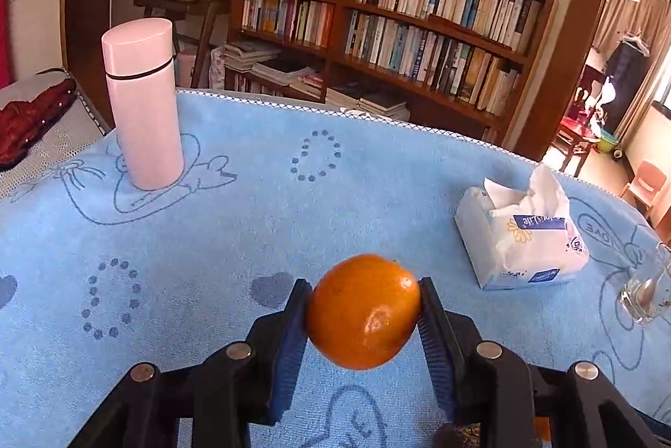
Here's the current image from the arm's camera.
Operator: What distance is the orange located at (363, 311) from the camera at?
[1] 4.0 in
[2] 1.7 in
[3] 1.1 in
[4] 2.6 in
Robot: 1
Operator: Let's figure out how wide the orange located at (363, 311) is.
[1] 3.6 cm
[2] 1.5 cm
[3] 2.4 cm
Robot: 1
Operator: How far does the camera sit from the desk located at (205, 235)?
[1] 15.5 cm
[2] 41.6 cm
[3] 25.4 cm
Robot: 3
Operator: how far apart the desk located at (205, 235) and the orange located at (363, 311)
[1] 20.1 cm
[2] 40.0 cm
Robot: 1
